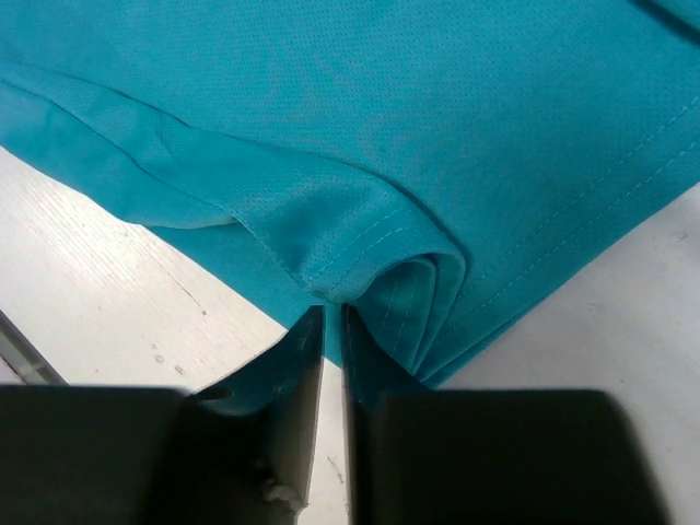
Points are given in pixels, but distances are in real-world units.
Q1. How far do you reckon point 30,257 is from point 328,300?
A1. Approximately 22.8 cm.

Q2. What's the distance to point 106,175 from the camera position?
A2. About 18.3 cm.

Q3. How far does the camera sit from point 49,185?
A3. Estimated at 23.7 cm.

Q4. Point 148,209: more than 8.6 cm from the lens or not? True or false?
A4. True

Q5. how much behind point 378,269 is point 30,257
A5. Estimated 12.7 cm.

